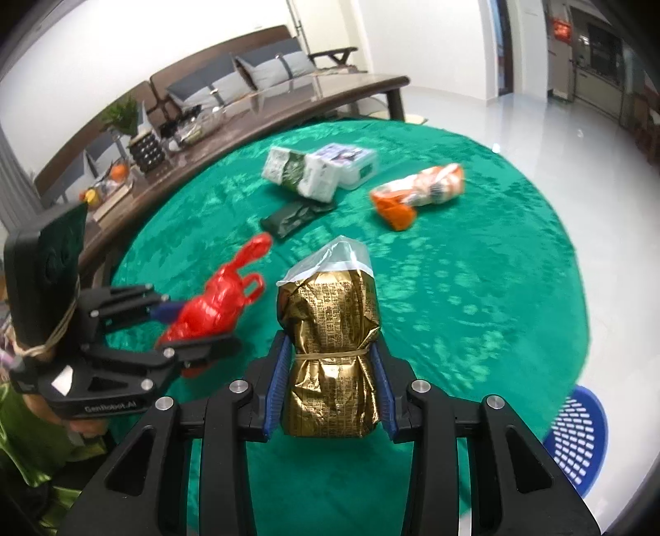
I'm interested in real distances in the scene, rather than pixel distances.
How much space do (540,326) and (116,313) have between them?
0.32 m

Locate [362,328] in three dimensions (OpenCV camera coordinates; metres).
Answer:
(0.014, 0.023, 0.101)

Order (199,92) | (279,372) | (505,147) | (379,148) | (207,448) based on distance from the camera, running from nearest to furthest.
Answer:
(207,448) → (279,372) → (379,148) → (505,147) → (199,92)

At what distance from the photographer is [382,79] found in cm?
65.3

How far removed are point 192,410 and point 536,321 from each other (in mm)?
221

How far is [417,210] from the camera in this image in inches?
9.97

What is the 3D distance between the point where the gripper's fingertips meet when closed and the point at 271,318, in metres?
0.10

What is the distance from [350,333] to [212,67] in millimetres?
2222

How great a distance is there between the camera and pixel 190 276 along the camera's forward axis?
0.905 ft

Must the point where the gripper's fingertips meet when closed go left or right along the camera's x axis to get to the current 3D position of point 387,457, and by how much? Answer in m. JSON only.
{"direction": "right", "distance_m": 0.035}

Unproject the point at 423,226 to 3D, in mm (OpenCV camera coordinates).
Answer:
(95, -46, 237)

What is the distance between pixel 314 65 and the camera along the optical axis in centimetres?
172.3

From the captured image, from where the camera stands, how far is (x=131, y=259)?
35.1 centimetres

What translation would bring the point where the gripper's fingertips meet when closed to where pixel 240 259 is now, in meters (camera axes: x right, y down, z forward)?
(-0.062, -0.046, 0.042)

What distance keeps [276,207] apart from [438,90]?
8.897ft

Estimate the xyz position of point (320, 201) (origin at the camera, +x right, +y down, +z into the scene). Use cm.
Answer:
(-0.8, -8.1, 28.0)

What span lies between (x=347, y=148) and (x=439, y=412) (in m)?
0.33

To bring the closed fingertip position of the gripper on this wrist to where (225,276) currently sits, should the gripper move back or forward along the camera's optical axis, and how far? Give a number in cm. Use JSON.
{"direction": "forward", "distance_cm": 2.9}

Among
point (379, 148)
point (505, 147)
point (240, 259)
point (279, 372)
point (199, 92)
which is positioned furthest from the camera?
point (199, 92)

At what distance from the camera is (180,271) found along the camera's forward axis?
28.8cm

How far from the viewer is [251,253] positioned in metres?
0.18

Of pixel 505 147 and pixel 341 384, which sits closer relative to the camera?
pixel 341 384

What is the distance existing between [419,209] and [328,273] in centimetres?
19.1

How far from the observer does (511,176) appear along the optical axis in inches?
10.22

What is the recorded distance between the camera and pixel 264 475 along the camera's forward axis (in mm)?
129

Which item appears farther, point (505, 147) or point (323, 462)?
point (505, 147)

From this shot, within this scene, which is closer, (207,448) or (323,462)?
(207,448)
